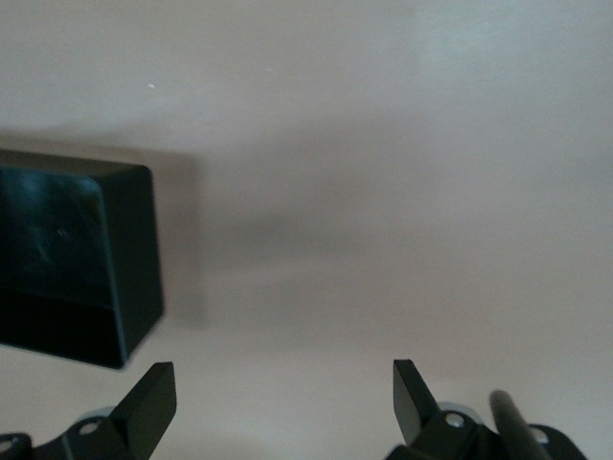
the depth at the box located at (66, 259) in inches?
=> 20.0
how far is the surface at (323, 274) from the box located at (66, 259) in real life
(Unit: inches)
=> 14.0
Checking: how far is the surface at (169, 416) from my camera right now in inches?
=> 5.7
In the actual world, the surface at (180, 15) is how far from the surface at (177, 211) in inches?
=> 8.8
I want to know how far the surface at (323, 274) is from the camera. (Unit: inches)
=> 18.3
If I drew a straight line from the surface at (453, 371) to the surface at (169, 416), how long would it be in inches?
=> 16.6
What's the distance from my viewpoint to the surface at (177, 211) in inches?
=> 18.8
